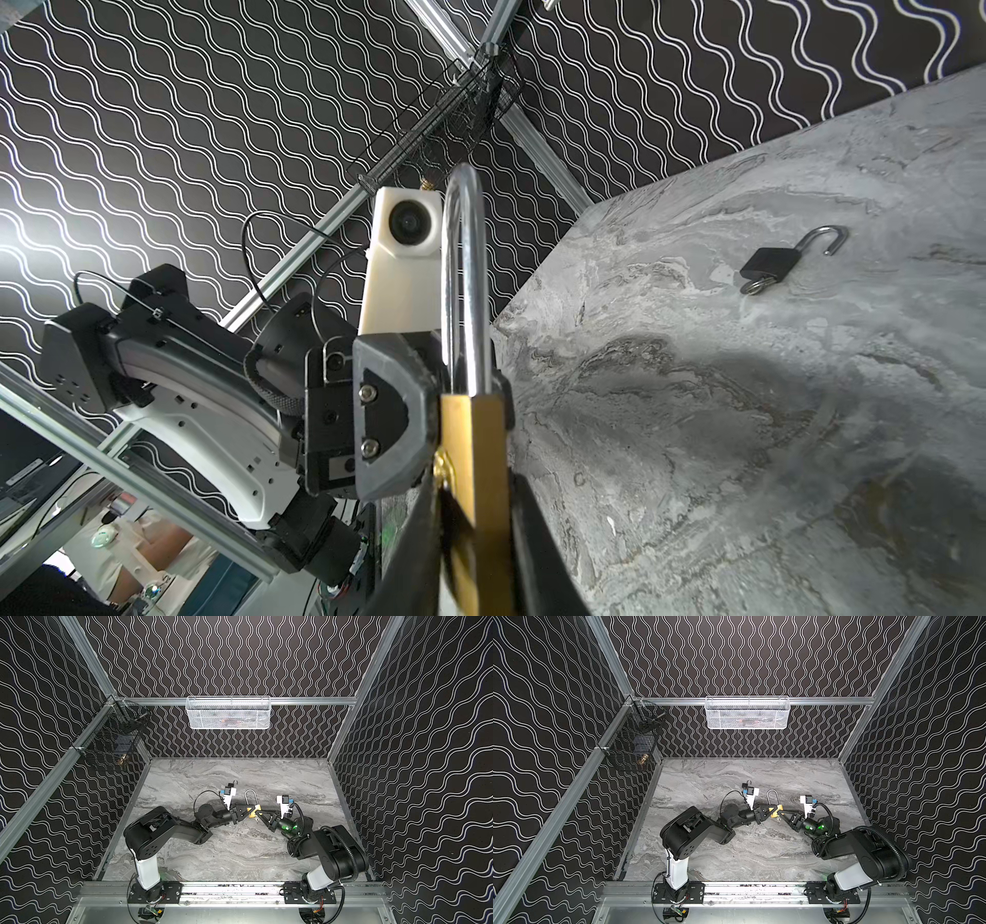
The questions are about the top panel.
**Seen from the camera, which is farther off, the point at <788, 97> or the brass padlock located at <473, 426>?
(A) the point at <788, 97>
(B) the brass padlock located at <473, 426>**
(A) the point at <788, 97>

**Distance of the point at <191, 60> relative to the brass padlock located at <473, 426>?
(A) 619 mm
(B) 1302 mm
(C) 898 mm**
(C) 898 mm

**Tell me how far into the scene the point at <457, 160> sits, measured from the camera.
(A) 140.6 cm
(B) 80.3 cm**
(B) 80.3 cm

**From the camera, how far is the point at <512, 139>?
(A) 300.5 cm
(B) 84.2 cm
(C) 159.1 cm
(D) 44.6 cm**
(B) 84.2 cm

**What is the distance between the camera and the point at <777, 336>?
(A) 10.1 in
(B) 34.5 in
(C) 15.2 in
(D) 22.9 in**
(A) 10.1 in

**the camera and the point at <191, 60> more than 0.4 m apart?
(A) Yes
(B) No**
(A) Yes

